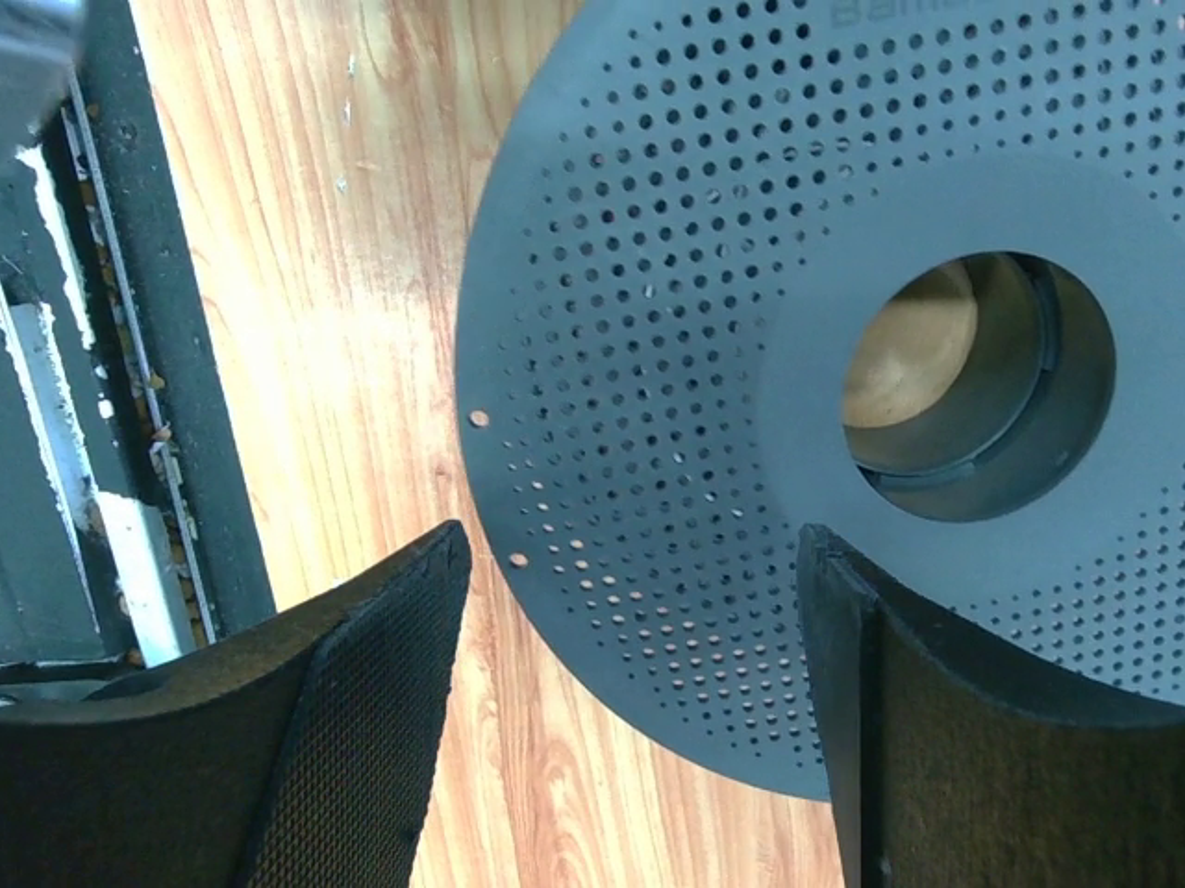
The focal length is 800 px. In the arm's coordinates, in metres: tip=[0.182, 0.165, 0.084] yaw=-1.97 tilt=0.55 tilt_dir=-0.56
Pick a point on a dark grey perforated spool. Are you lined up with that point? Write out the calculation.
Dark grey perforated spool: pixel (769, 152)
Spot straight below the gripper: (633, 529)
Offset right in the picture ≈ 0.024 m
Offset up in the picture ≈ 0.069 m
Picture right, in the arm's axes = (cos(yaw), sin(yaw)) = (cos(-1.97), sin(-1.97)) = (-0.389, -0.921)
Picture up, in the arm's axes = (-sin(yaw), cos(yaw)) = (0.921, -0.389)
Move = offset right × picture right + offset up × picture up = 0.024 × (-0.389, -0.921) + 0.069 × (0.921, -0.389) = (0.054, -0.049) m
Goal = tip + move = (0.182, 0.165) + (0.054, -0.049) = (0.236, 0.116) m
Length of the move = √(0.054² + (-0.049)²) = 0.073 m
Lined up (within 0.02 m)? 0.073 ≥ 0.02, so no
